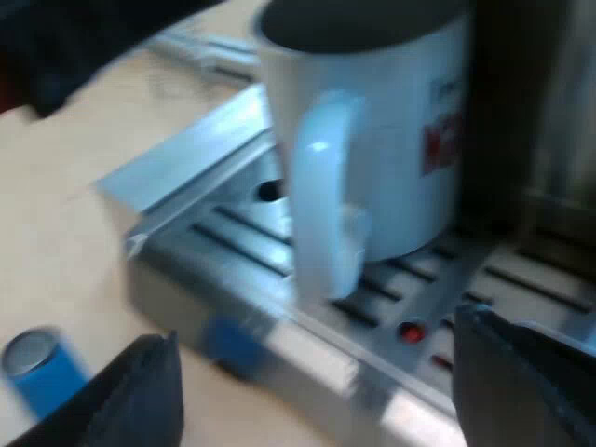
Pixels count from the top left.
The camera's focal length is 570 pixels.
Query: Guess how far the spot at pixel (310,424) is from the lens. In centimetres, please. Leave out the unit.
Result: 25.4
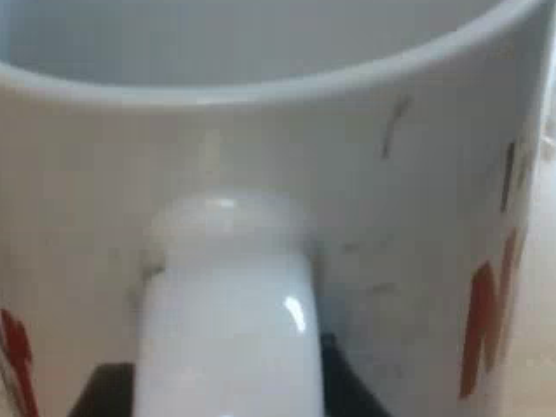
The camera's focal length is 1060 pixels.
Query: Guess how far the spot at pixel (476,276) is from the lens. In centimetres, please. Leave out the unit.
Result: 13.4
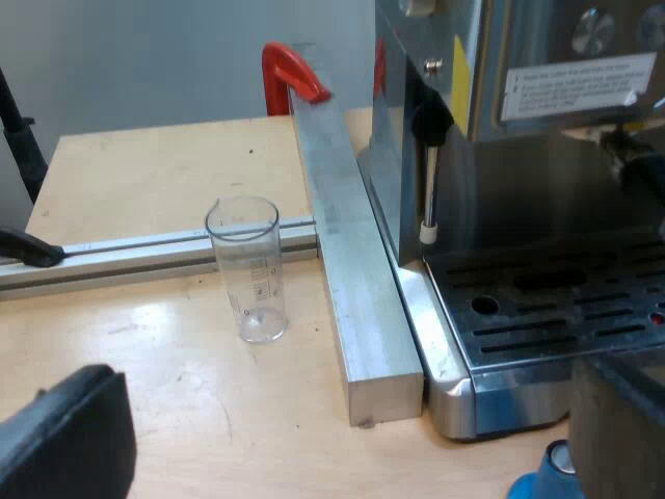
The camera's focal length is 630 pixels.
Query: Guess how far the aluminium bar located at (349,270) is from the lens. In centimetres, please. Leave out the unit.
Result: 49.1
